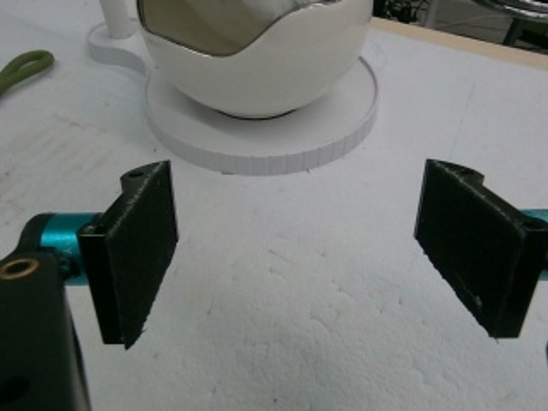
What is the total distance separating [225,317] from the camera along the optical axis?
0.165 m

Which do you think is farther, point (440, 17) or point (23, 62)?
point (440, 17)

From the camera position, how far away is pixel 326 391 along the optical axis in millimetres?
146

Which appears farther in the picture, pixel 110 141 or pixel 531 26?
pixel 531 26

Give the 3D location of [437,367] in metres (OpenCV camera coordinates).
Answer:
(0.067, 0.066, 0.152)

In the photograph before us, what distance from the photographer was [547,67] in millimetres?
322

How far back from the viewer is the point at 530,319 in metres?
0.167

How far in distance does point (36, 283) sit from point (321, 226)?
15.1 cm

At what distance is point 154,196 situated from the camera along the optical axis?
95mm

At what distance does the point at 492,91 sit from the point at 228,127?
0.205 metres

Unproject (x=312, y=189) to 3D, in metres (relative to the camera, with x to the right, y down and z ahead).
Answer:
(0.022, -0.009, 0.217)

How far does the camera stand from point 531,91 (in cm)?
28.6

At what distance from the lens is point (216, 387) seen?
146 millimetres

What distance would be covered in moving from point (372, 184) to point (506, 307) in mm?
146

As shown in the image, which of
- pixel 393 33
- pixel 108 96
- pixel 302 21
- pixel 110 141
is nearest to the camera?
pixel 302 21

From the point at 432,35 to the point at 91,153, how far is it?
329mm

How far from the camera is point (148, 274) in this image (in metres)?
0.088

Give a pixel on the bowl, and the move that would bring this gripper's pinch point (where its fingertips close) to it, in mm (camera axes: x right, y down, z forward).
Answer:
[256, 59], offset (-15, -76, 64)
